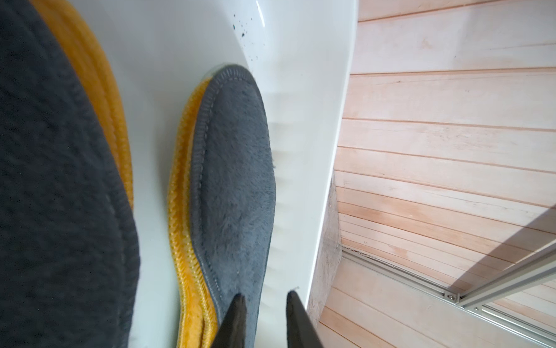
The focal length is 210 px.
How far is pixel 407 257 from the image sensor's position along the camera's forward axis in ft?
2.201

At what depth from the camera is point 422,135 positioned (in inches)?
13.45

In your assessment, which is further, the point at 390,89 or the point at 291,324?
the point at 390,89

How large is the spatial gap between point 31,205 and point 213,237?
75 millimetres

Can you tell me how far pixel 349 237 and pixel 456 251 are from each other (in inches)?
11.25

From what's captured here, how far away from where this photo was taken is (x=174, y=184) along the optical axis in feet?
0.349

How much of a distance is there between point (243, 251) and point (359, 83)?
0.892 ft

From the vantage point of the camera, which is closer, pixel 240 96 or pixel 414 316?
pixel 240 96

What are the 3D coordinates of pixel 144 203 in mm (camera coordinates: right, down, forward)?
(-75, 15, 112)

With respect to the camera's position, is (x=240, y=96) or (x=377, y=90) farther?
(x=377, y=90)

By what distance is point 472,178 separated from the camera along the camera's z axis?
364 millimetres

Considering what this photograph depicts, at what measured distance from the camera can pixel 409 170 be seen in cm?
40.7

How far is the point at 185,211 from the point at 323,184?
4.18 inches

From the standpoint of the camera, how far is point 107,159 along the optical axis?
0.069 metres

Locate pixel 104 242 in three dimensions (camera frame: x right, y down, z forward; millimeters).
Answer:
(-59, 22, 67)

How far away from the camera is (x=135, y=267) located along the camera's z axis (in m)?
0.078

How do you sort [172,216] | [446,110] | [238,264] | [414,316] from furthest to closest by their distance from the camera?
[414,316], [446,110], [238,264], [172,216]

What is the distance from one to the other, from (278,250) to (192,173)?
127 mm

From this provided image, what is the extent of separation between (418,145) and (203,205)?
1.220 feet

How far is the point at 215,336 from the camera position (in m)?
0.065

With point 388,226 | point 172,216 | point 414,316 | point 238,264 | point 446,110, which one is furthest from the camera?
point 414,316

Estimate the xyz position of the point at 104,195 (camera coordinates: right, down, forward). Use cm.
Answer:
(-5.9, 0.7, 6.8)

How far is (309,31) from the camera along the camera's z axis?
144 millimetres
